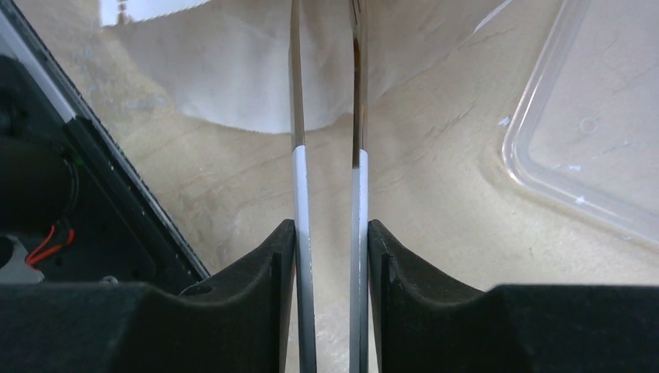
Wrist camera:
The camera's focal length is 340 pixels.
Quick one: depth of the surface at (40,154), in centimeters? Roughly 21.2 cm.
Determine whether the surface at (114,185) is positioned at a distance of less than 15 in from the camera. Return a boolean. True
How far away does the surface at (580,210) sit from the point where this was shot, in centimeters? 21.8 cm, roughly.
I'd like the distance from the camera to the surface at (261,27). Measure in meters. I'd estimate 0.238 m.
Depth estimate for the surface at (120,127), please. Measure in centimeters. Depth: 24.4 cm.
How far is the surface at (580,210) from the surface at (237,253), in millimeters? Around 233 mm, point to point.
